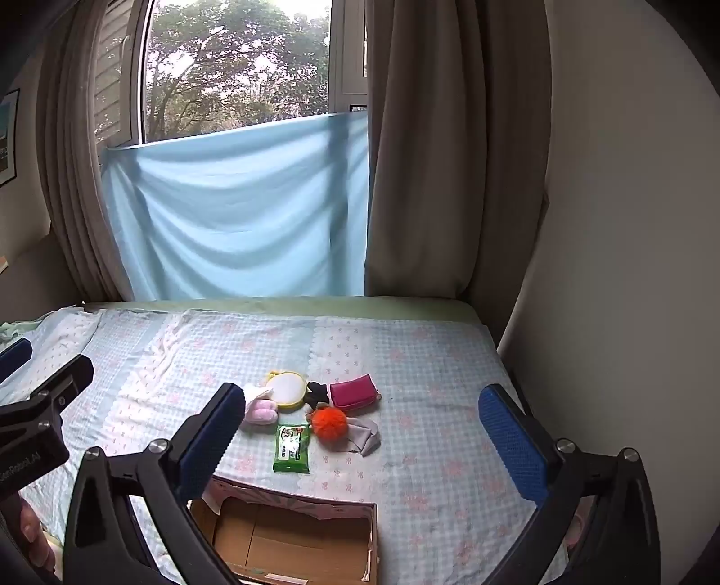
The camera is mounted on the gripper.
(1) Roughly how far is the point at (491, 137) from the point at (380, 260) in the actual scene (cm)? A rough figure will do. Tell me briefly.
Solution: The distance of the point at (491, 137) from the point at (380, 260) is about 54 cm.
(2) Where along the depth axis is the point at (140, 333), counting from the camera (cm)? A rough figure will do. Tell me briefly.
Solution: Relative to the camera, the point at (140, 333) sits at a depth of 75 cm.
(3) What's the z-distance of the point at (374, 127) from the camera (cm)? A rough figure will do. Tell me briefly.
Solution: In this image, the depth of the point at (374, 127) is roughly 66 cm.
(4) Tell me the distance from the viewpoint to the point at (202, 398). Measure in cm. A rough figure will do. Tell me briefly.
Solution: From where the picture was taken, the point at (202, 398) is about 59 cm away.
